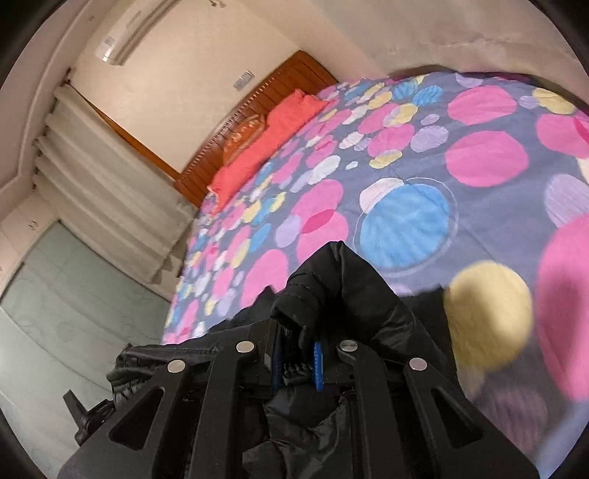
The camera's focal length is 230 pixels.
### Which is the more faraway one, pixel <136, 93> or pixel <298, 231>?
pixel <136, 93>

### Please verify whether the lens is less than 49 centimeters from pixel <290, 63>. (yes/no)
No.

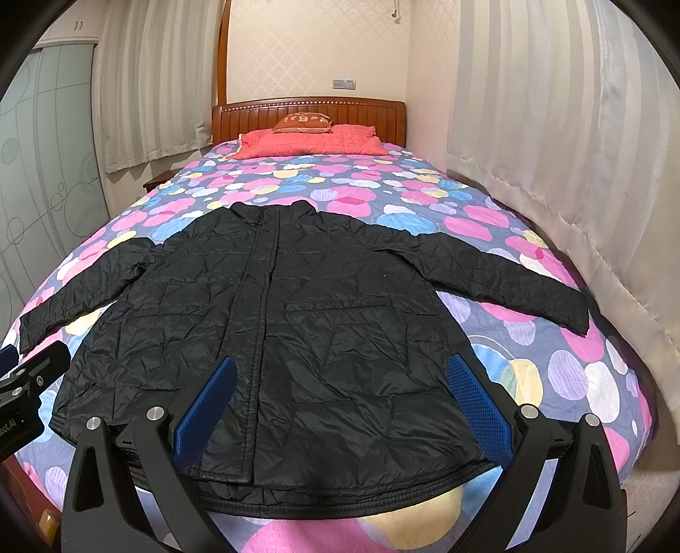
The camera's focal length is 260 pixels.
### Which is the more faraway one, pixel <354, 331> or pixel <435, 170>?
pixel <435, 170>

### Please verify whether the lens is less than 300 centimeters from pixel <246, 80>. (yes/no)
Yes.

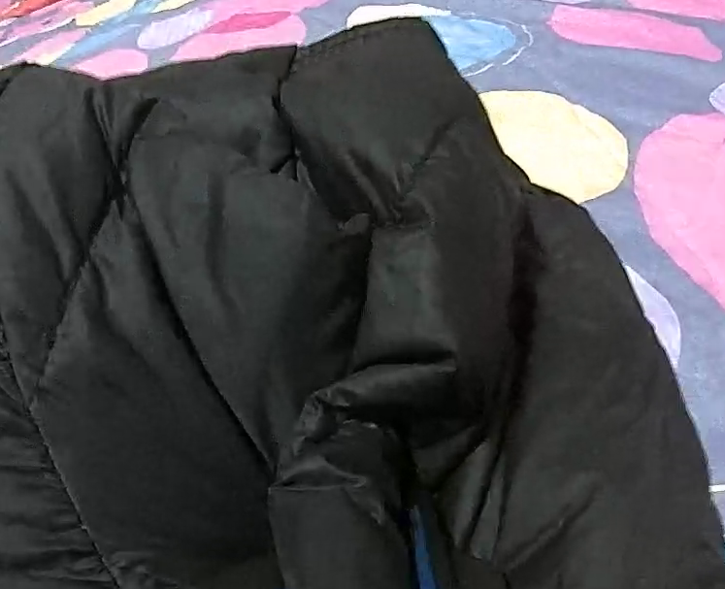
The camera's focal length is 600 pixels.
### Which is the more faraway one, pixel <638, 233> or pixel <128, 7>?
pixel <128, 7>

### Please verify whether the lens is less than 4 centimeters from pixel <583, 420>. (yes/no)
No.

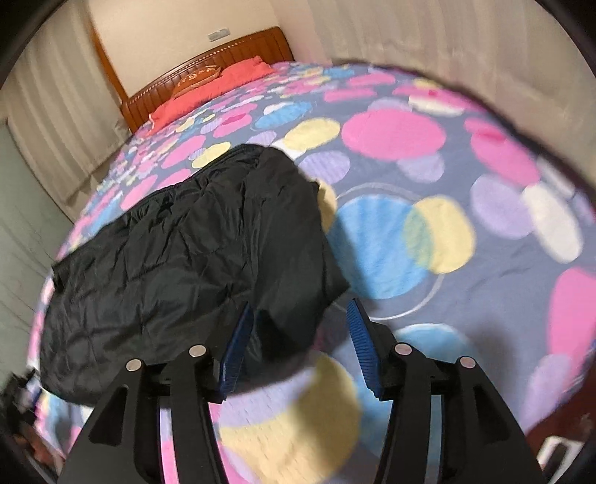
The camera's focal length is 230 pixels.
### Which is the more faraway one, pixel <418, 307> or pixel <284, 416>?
pixel <418, 307>

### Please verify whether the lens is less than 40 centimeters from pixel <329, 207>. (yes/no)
Yes.

